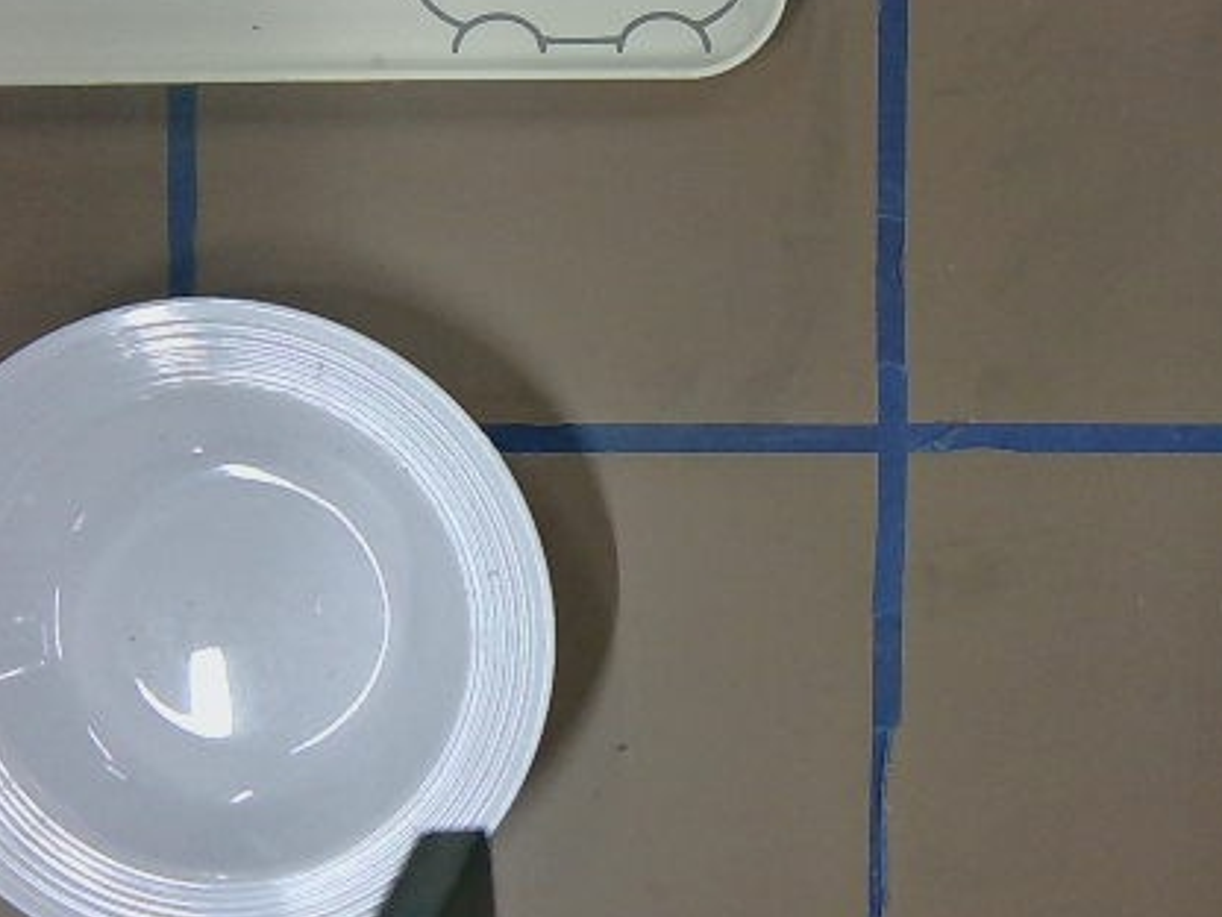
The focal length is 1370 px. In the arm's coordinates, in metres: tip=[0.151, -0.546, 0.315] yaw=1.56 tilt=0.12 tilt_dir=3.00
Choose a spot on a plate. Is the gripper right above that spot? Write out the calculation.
Plate: at (215, 592)
Spot straight below the gripper: (823, 534)
Gap right in the image: about -0.209 m
Gap up in the image: about -0.014 m
Image right, in the arm's axes = (cos(yaw), sin(yaw)) = (cos(1.56), sin(1.56)) = (0.011, 1.000)
Image up, in the arm's axes = (-sin(yaw), cos(yaw)) = (-1.000, 0.011)
Move = gap right * image right + gap up * image up = -0.209 * (0.011, 1.000) + (-0.014) * (-1.000, 0.011) = (0.012, -0.209) m
Goal = tip + move = (0.151, -0.546) + (0.012, -0.209) = (0.163, -0.755) m
Length of the move = sqrt(0.012^2 + (-0.209)^2) = 0.209 m
Lined up (within 0.02 m)? 0.209 >= 0.02, so no
